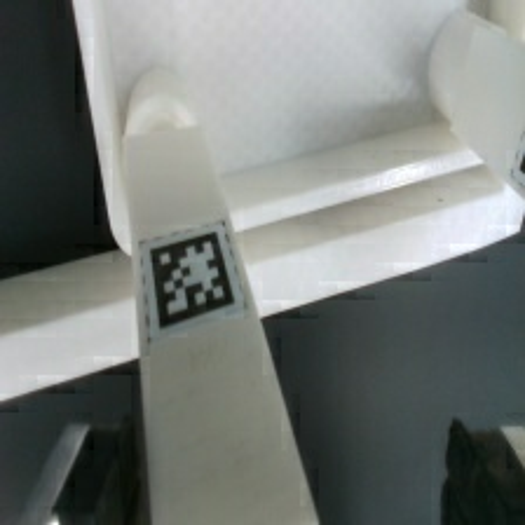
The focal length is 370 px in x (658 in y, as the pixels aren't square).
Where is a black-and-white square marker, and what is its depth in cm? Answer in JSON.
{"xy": [191, 277], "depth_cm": 10.5}
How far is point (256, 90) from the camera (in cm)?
19.0
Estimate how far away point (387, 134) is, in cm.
21.5
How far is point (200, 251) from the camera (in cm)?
11.0
